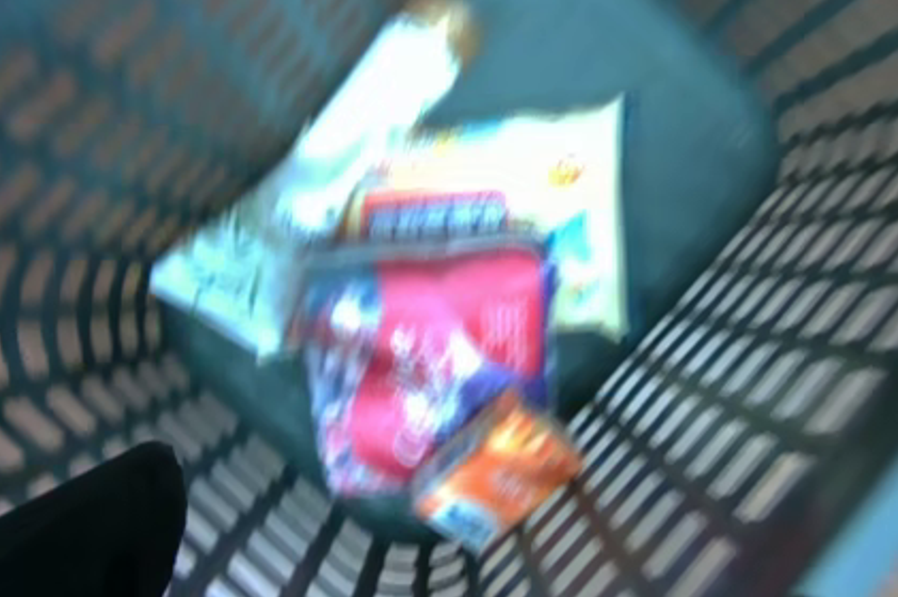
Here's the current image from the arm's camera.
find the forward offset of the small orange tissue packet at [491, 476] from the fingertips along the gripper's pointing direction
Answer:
Roughly 18.1 centimetres.
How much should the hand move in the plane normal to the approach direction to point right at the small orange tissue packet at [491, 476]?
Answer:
Left by 2.0 centimetres; down by 18.1 centimetres.
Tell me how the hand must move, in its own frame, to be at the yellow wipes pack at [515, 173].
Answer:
Left by 1.1 centimetres; down by 6.5 centimetres; forward by 28.9 centimetres.
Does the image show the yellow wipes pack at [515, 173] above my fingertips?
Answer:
Yes.
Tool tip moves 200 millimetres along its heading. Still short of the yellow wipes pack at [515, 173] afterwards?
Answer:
Yes.
